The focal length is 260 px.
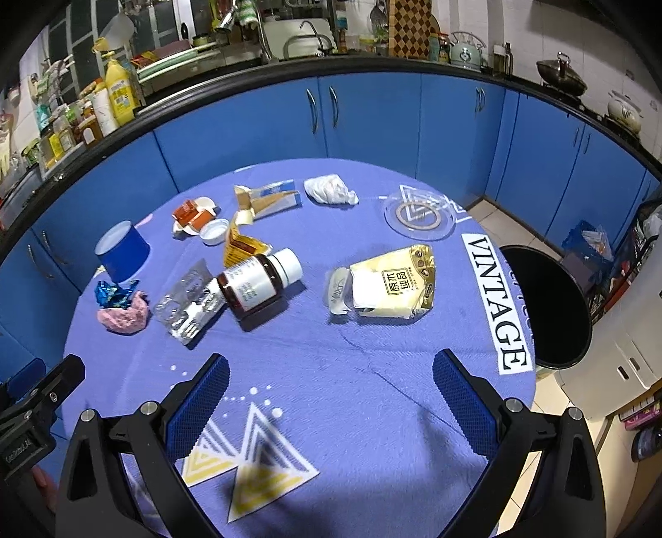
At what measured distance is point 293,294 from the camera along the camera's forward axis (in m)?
0.23

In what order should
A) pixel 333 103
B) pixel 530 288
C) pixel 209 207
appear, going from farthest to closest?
pixel 333 103 → pixel 530 288 → pixel 209 207

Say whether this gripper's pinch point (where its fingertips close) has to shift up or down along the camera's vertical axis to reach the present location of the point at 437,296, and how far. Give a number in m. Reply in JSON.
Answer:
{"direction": "up", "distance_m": 0.023}

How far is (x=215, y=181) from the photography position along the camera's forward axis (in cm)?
41.3

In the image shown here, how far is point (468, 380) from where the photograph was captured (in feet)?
0.26

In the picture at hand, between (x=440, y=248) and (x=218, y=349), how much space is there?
0.24 meters

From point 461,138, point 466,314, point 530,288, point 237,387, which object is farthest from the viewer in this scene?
point 461,138

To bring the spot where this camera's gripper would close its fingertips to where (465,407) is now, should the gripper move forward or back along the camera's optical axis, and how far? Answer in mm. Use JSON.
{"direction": "back", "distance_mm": 53}

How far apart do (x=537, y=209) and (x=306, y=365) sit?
146.1 centimetres

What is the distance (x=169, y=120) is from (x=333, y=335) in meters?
0.49

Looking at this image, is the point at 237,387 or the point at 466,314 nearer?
the point at 237,387

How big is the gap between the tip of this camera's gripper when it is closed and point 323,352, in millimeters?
63

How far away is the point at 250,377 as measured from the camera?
17.9 cm

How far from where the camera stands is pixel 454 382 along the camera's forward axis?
0.285ft

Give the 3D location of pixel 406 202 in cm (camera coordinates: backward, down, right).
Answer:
(-30.7, -10.1, 9.7)

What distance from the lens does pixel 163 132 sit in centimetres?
35.0

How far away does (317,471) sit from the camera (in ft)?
0.43

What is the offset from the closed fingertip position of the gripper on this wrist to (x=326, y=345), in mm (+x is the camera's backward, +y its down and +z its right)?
(-63, 13, -4)

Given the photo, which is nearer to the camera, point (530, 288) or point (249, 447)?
point (249, 447)

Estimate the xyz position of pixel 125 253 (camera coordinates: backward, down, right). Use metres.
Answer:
(-0.250, -0.037, -0.268)

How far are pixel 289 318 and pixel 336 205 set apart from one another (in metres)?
0.17

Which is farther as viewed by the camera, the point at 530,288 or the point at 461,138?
the point at 461,138

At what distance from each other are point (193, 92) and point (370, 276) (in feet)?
1.64

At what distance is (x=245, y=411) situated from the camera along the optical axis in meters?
0.16

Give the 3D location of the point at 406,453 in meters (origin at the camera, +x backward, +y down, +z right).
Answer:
(-0.134, 0.113, 0.050)

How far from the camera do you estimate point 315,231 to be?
285 mm

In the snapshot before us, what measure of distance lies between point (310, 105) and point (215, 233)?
1.330ft
